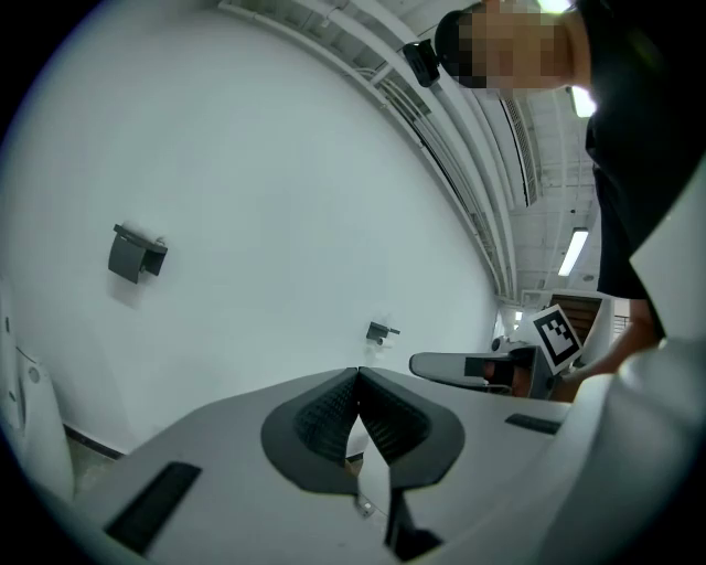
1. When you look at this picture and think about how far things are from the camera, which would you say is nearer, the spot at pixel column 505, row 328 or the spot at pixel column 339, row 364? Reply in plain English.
That would be the spot at pixel column 339, row 364.
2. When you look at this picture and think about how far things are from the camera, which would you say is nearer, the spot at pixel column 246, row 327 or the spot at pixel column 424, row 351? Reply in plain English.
That would be the spot at pixel column 246, row 327.
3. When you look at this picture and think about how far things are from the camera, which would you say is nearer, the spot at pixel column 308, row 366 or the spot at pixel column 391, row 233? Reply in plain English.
That would be the spot at pixel column 308, row 366.
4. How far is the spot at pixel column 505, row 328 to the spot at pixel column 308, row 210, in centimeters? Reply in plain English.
I'd say 603.0cm.
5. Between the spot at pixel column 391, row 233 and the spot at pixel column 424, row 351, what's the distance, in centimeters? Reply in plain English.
Looks like 100.0cm.
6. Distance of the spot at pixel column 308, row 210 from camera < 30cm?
No
